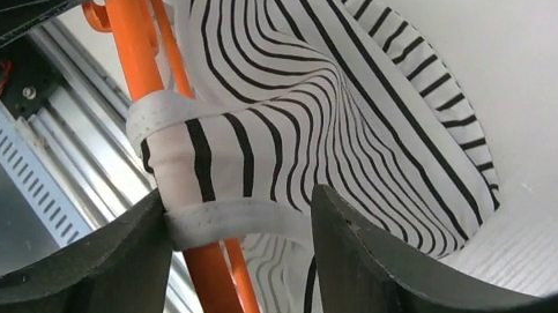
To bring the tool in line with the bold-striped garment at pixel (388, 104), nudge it right.
